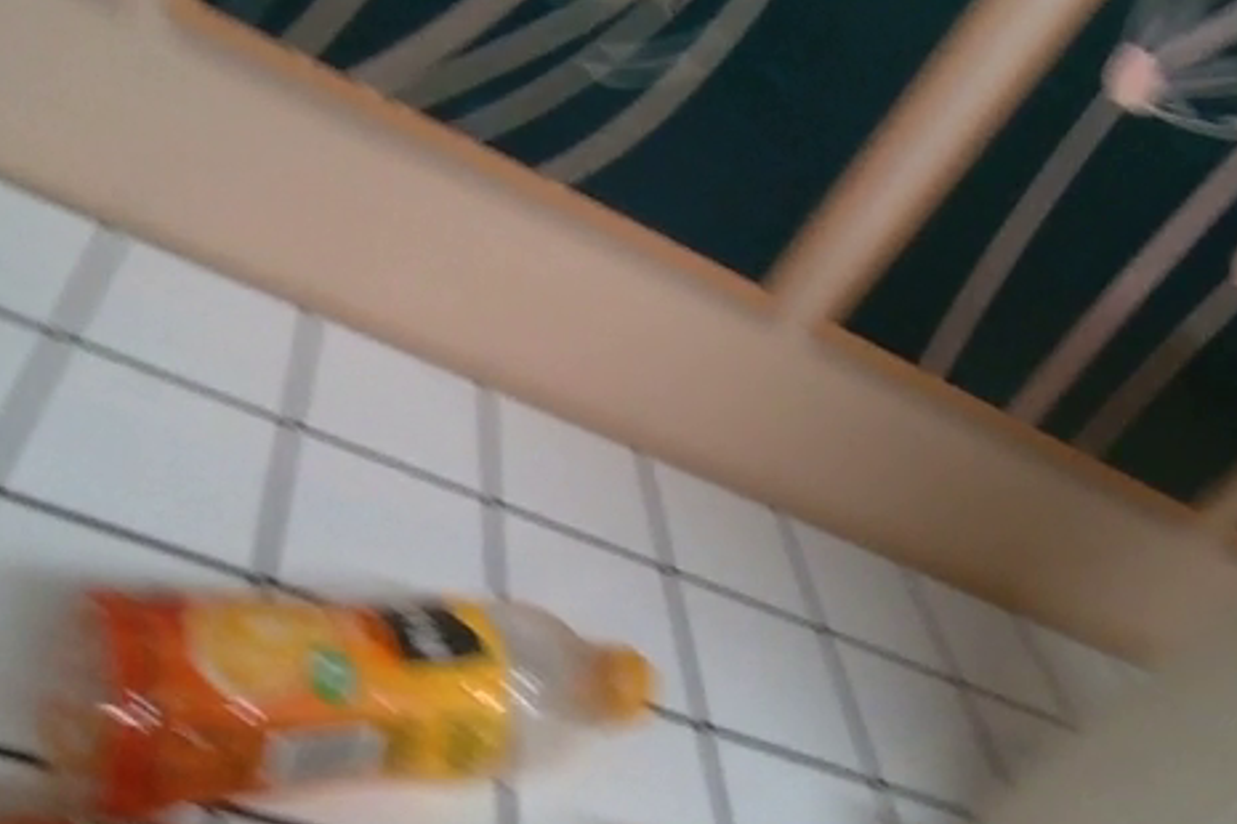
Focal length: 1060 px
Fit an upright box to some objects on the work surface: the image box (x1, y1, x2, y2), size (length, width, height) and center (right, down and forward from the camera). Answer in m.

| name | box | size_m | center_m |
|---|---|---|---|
| orange juice bottle | [43, 590, 652, 816] | [0.200, 0.049, 0.062] | [-0.070, 0.094, 0.316] |

